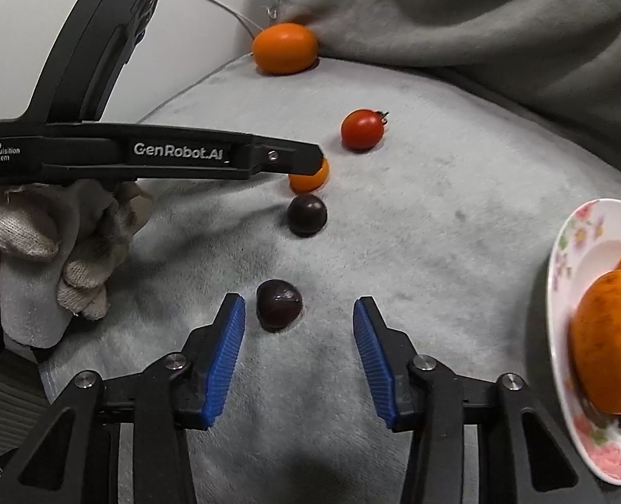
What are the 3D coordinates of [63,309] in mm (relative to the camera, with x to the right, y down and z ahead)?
(-135, 36, 128)

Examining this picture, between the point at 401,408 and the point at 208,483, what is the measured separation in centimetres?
10.7

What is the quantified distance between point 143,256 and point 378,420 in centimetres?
17.3

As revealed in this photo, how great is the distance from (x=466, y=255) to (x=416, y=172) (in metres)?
0.074

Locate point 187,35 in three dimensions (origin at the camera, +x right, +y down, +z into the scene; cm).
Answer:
(-15.1, -26.6, 28.9)

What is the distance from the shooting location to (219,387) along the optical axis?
0.079m

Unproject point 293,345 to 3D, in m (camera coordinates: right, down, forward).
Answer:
(-0.008, 0.046, 0.147)

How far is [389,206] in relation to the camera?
19.0 cm

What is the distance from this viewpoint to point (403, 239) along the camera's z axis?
0.576 feet

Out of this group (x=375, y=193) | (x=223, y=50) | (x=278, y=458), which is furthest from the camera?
(x=223, y=50)

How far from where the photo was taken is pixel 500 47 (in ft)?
0.634

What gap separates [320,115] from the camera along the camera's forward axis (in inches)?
9.99

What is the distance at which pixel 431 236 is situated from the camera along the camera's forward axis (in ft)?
0.572

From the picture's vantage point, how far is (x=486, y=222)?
0.174 m

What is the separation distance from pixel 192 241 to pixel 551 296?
0.208 m

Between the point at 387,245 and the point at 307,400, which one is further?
the point at 387,245

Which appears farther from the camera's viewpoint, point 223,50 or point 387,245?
point 223,50

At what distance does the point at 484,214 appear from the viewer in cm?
17.7

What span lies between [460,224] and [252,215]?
0.436 feet

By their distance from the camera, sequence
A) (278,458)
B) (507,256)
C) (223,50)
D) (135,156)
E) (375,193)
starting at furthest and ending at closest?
(223,50)
(375,193)
(507,256)
(278,458)
(135,156)

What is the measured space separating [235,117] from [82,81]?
20.3 cm

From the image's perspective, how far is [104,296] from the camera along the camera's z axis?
150 millimetres

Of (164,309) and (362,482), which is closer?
(362,482)
